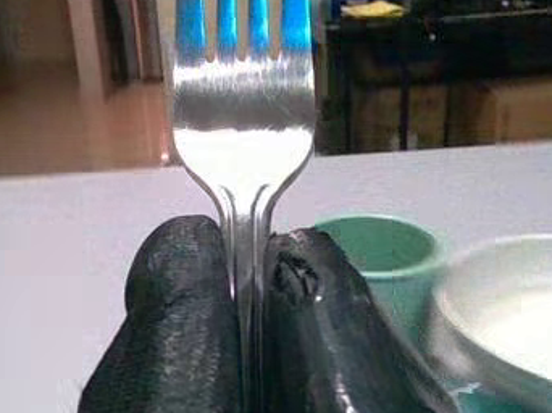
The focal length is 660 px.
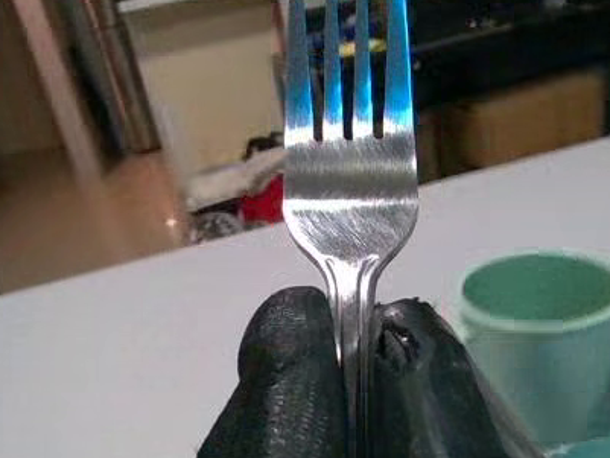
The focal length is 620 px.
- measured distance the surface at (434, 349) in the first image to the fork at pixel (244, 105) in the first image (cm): 27
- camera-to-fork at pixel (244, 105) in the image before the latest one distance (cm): 11
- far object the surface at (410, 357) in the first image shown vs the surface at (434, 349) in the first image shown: surface at (434, 349) in the first image shown
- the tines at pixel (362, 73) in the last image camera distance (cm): 13
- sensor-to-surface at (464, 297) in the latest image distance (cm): 33
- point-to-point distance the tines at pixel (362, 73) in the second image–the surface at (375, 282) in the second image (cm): 5
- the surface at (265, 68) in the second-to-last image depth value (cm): 12
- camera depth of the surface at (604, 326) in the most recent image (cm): 28
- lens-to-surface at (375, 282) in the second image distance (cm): 10
